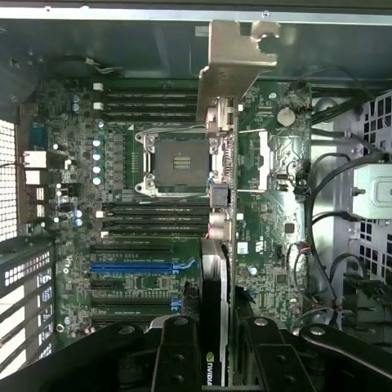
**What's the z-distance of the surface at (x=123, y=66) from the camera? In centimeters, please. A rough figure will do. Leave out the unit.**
32

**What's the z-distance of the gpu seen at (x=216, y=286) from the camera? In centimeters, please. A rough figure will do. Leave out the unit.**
13

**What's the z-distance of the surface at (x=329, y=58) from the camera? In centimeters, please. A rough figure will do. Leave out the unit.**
29

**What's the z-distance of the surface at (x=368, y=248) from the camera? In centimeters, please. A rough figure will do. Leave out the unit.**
35

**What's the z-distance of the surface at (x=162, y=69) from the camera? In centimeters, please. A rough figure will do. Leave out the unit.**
33

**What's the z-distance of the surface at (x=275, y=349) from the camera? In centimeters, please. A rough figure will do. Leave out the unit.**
9

